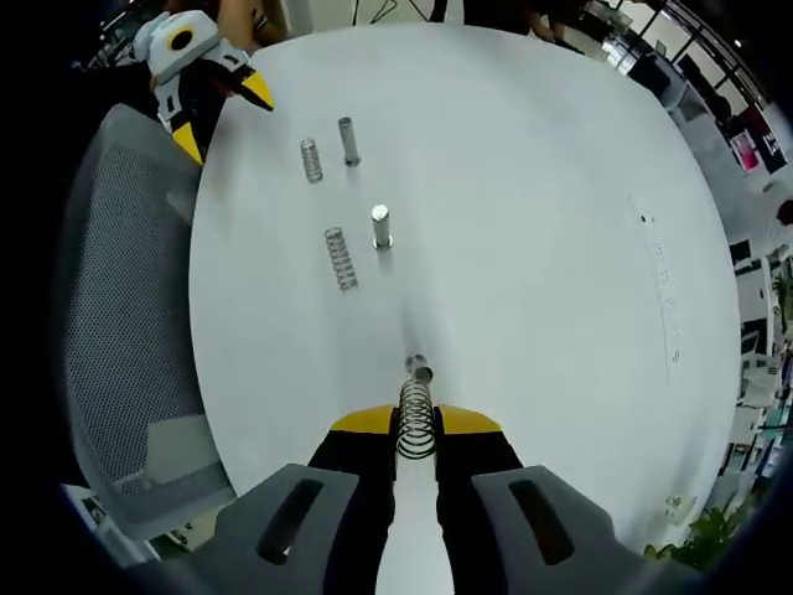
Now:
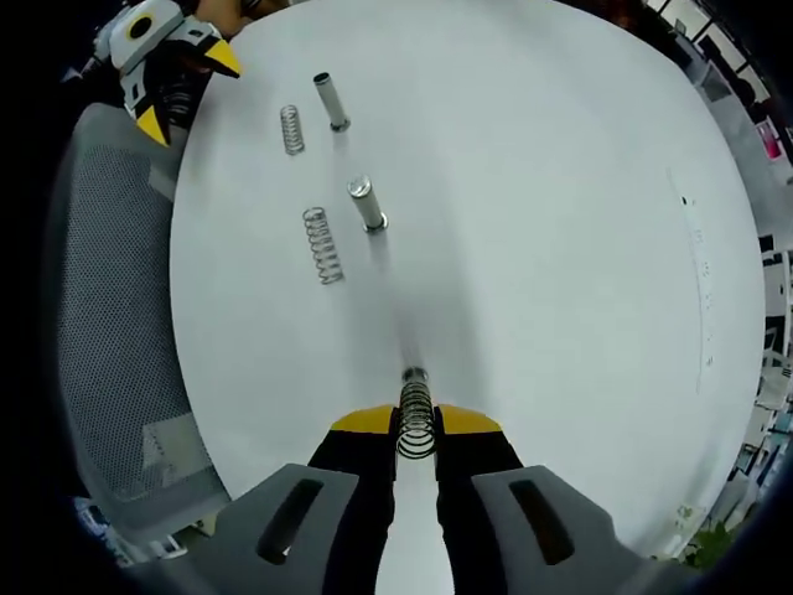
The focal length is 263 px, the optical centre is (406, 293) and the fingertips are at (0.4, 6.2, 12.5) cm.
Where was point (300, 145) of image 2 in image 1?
[318, 175]
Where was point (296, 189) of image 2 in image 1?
[315, 212]
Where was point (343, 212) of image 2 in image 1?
[358, 232]
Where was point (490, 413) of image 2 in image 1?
[486, 413]
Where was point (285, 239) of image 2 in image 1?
[302, 255]
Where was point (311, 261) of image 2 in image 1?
[330, 271]
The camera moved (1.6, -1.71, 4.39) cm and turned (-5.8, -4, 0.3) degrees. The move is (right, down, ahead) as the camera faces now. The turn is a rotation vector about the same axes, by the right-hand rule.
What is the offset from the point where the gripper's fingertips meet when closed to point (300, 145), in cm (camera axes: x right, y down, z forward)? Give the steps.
Same point in image 1: (318, 175)
Lens distortion: too large to triangulate
Depth ≈ 17.8 cm
Right of the camera ≈ -8.7 cm
Down from the camera ≈ -12.1 cm
From the fingertips = (right, down, depth) - fingertips = (-8.7, -12.1, 17.8) - (0.4, 6.2, 12.5) = (-9.1, -18.3, 5.3) cm
Between the fingers? no
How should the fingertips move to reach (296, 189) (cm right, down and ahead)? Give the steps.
Same point in image 1: (315, 212)
Lens distortion: too large to triangulate
Depth ≈ 17.5 cm
Right of the camera ≈ -8.3 cm
Down from the camera ≈ -7.9 cm
From the fingertips = (right, down, depth) - fingertips = (-8.3, -7.9, 17.5) - (0.4, 6.2, 12.5) = (-8.7, -14.1, 5.0) cm
Between the fingers? no
